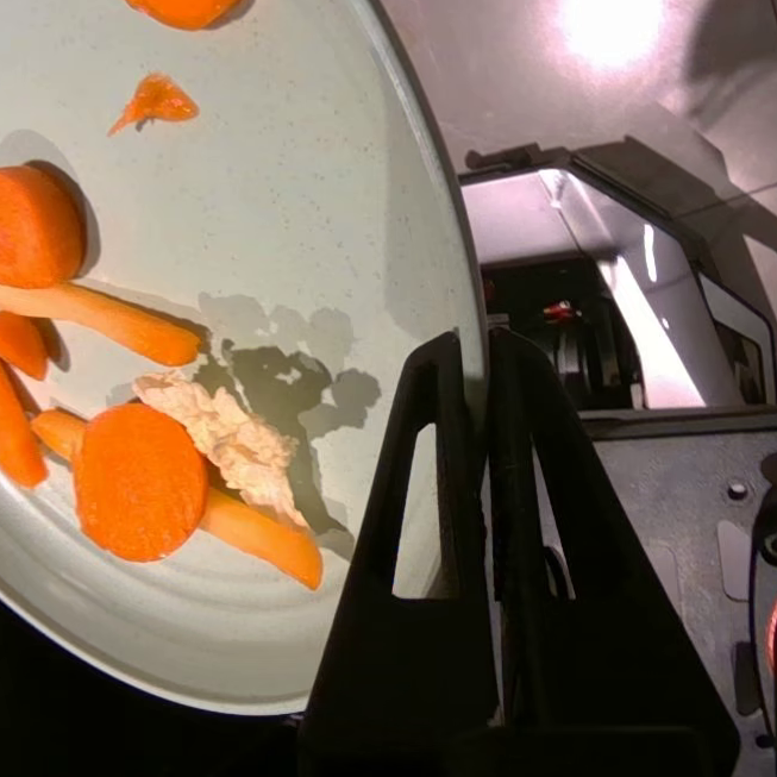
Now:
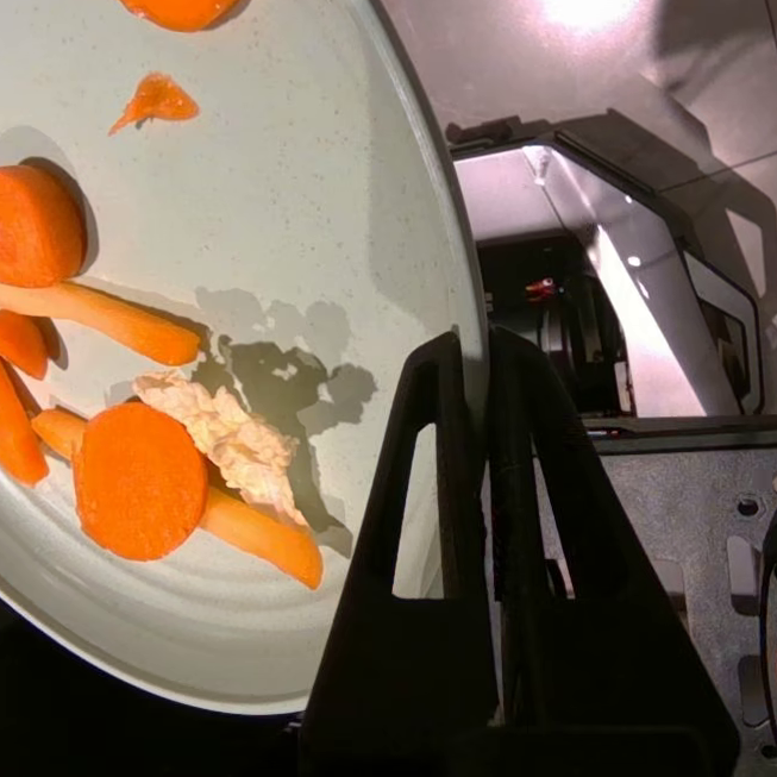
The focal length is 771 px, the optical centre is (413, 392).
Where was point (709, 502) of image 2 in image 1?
[700, 487]
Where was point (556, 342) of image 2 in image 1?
[572, 363]
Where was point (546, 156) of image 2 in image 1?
[562, 179]
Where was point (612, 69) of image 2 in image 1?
[629, 98]
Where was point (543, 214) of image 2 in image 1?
[558, 237]
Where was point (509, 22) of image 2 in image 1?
[529, 52]
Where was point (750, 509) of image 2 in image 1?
[739, 494]
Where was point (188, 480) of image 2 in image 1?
moved
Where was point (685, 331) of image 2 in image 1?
[701, 352]
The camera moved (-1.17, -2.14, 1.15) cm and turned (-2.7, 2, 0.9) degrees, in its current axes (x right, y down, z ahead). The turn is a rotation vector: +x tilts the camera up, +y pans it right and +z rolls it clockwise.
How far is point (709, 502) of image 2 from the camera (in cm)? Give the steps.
In image 1: (700, 487)
Lens distortion: small
Without the rotation = (700, 487) rotated by (2.7, -2, -0.9) degrees = (670, 445)
Parallax in y = 445 - 502 = -57 px
Pixels from centre = 445 - 392 = 53 px
Depth = (focal length * move down - pixels from centre * move ahead) / parallax = (771 * (-2.14) - 53 * 1.15) / (-57) = (-1649.94 - 60.95) / (-57) = -1710.89 / (-57) = 30.0 cm
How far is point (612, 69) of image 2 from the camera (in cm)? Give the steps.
In image 1: (629, 98)
Lens distortion: small
Without the rotation = (629, 98) rotated by (2.7, -2, -0.9) degrees = (599, 55)
Parallax in y = 55 - 69 = -14 px
Pixels from centre = 55 - 392 = -337 px
Depth = (focal length * move down - pixels from centre * move ahead) / parallax = (771 * (-2.14) - (-337) * 1.15) / (-14) = (-1649.94 - (-387.55)) / (-14) = -1262.39 / (-14) = 90.2 cm
